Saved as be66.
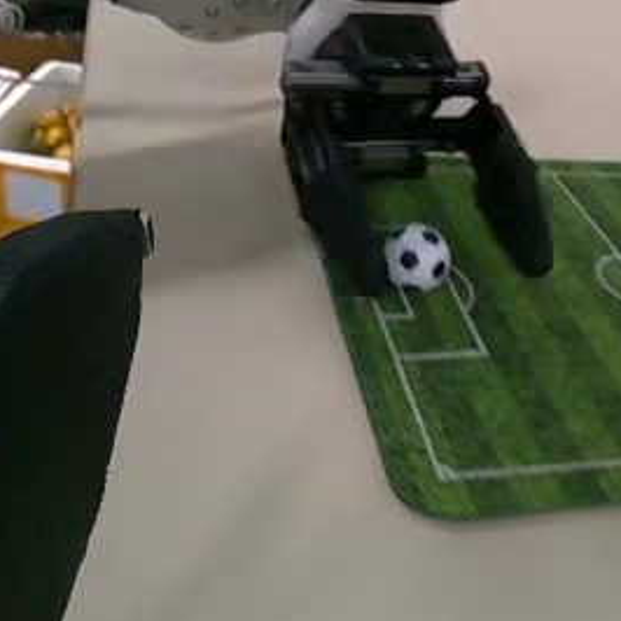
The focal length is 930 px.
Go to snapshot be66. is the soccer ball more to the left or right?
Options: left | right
right
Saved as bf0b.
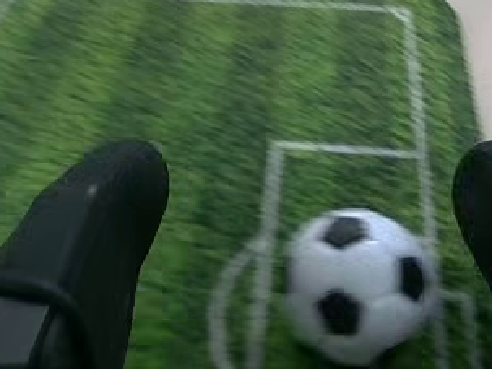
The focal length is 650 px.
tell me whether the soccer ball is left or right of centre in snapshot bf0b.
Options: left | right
right
